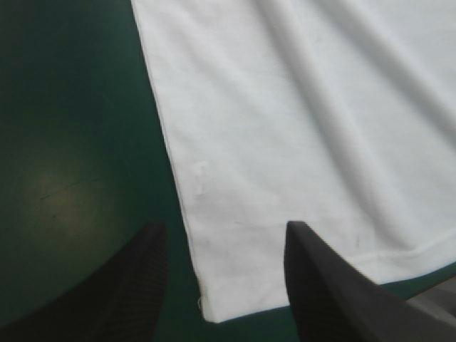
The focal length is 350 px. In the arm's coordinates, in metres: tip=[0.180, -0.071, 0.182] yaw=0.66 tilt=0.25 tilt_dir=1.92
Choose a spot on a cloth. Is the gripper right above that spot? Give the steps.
Cloth: at (308, 110)
Spot straight below the gripper: (214, 182)
Offset right in the image ≈ 0.063 m
Offset up in the image ≈ 0.044 m
Image right, in the arm's axes = (cos(yaw), sin(yaw)) = (cos(0.66), sin(0.66)) = (0.790, 0.613)
Image up, in the arm's axes = (-sin(yaw), cos(yaw)) = (-0.613, 0.790)
Move = offset right × image right + offset up × image up = 0.063 × (0.790, 0.613) + 0.044 × (-0.613, 0.790) = (0.023, 0.073) m
Goal = tip + move = (0.180, -0.071) + (0.023, 0.073) = (0.203, 0.002) m
Distance to move = √(0.023² + 0.073²) = 0.077 m
Lined up (within 0.02 m)? 0.077 ≥ 0.02, so no
